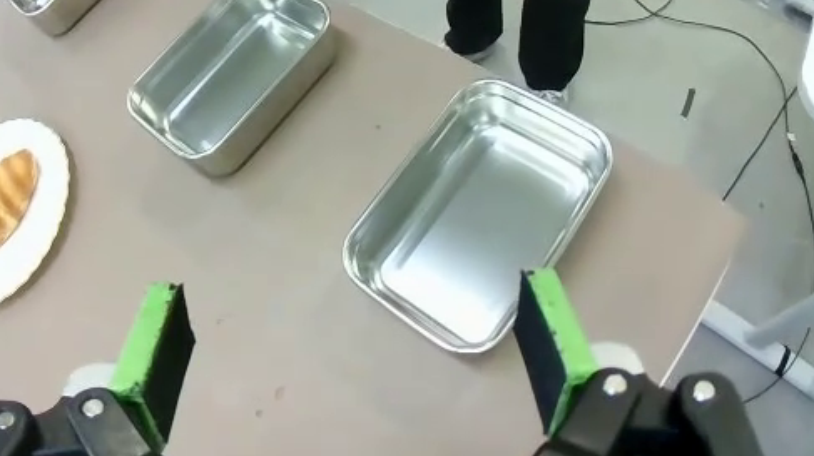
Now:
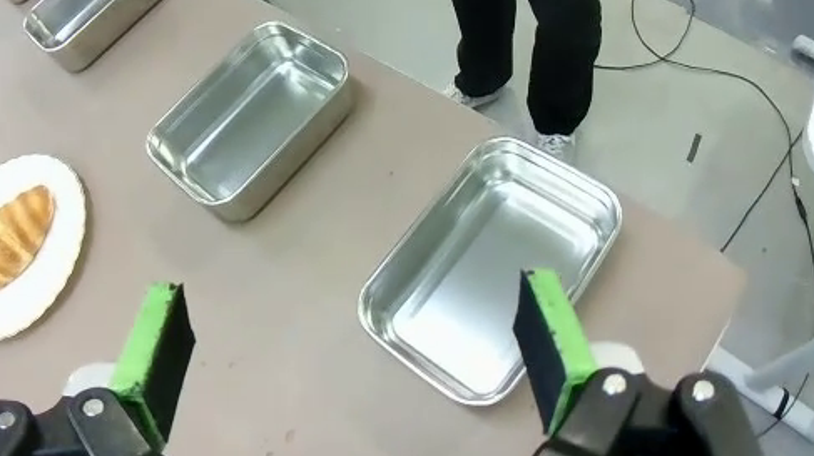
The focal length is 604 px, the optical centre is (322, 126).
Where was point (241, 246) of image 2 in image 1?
[225, 200]
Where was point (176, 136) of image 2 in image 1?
[157, 92]
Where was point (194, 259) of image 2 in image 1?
[179, 217]
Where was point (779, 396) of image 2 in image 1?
[780, 353]
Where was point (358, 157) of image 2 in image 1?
[342, 106]
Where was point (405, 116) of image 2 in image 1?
[389, 63]
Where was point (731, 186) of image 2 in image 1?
[726, 140]
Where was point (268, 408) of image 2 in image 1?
[255, 365]
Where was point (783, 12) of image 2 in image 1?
out of view
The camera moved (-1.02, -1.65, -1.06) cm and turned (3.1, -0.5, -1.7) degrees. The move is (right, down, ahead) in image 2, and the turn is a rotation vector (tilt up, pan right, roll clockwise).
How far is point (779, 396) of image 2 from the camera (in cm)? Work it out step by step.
Match in image 1: (780, 353)
Lens distortion: too large to triangulate
Depth by eye ≈ 89.8 cm
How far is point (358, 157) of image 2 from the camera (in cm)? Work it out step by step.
Match in image 1: (342, 106)
Lens distortion: small
Corrected for the turn = (342, 106) rotated by (-3.1, 0.5, 1.7) degrees = (347, 139)
Shift in y = 139 - 157 = -18 px
Pixels from centre = 139 - 126 = 13 px
Depth = (focal length * move down - pixels from centre * move ahead) / shift = (604 * (-1.65) - 13 * (-1.06)) / (-18) = (-996.6 - (-13.78)) / (-18) = -982.82 / (-18) = 54.6 cm
